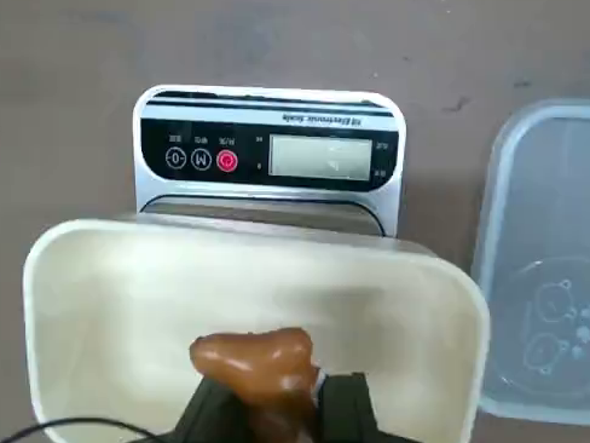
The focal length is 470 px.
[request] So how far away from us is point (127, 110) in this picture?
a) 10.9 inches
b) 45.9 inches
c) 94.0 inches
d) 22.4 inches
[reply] a)
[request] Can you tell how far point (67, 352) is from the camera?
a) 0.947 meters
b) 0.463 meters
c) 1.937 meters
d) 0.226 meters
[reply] d)
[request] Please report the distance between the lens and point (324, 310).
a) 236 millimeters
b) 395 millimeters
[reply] a)
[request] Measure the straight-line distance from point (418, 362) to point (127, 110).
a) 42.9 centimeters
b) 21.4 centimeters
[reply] b)
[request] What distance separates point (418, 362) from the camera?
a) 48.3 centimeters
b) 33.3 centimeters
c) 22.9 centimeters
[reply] c)
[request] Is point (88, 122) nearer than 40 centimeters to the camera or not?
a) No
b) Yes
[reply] b)
